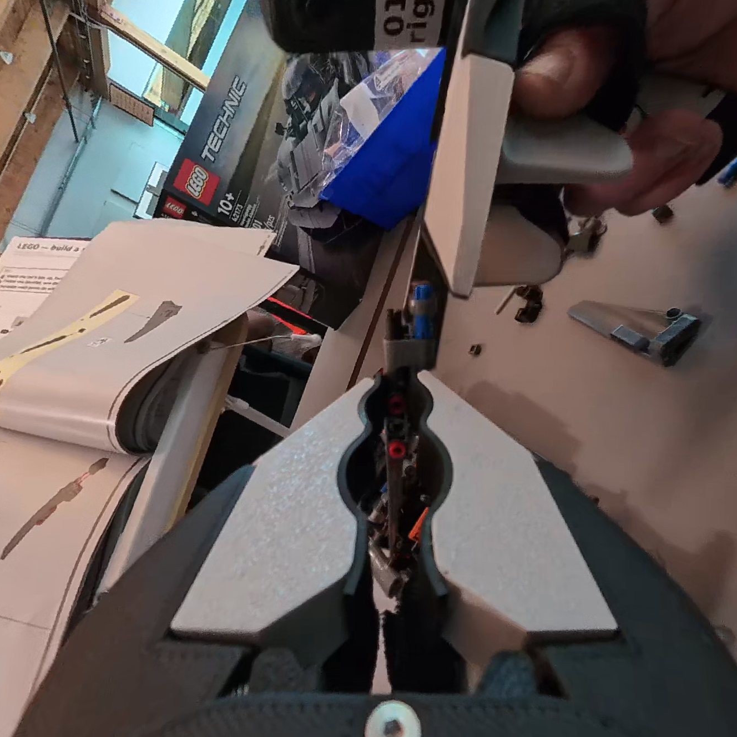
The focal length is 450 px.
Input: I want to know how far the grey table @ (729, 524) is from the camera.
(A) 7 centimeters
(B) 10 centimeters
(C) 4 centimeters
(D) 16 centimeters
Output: (D)
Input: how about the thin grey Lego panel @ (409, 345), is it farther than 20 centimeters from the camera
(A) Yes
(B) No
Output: (B)
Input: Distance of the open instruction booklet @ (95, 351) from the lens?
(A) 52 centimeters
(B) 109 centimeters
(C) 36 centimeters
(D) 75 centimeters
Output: (C)
